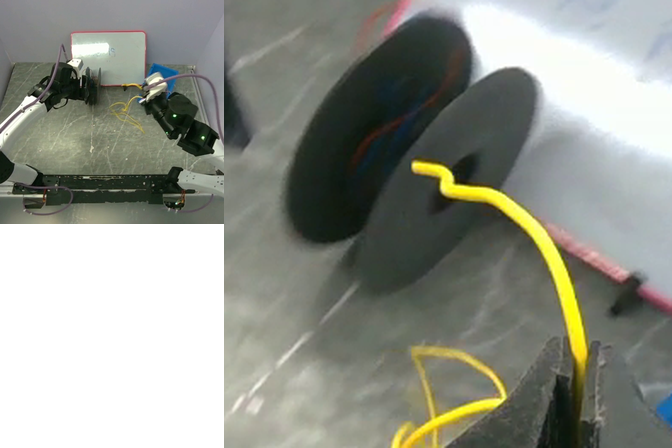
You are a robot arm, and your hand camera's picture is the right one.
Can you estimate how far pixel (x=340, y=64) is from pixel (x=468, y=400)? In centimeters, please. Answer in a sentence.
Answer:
The distance from pixel (x=468, y=400) to pixel (x=340, y=64) is 36.5 centimeters.
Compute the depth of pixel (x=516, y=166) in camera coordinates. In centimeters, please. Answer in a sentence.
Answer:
Seen from the camera, pixel (x=516, y=166) lies at a depth of 64.2 centimeters.
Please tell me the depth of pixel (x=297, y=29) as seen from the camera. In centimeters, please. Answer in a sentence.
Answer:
Pixel (x=297, y=29) is at a depth of 77.3 centimeters.
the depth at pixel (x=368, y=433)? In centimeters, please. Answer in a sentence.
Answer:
Seen from the camera, pixel (x=368, y=433) lies at a depth of 53.7 centimeters.
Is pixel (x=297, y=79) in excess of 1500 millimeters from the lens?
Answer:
No
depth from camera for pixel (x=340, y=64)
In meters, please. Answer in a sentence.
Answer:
Pixel (x=340, y=64) lies at roughly 0.752 meters from the camera.
